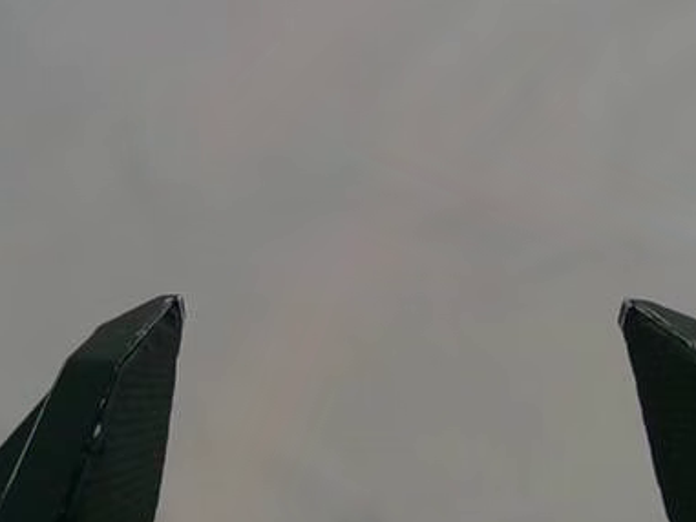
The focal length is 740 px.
Question: The point at <569, 167> — depth?
Answer: About 31.3 cm.

Question: The point at <503, 223>: less than 10 cm from camera?
Answer: No.

Question: Depth-wise, the point at <92, 407> or the point at <570, 170>: which comes first?
Answer: The point at <92, 407>.

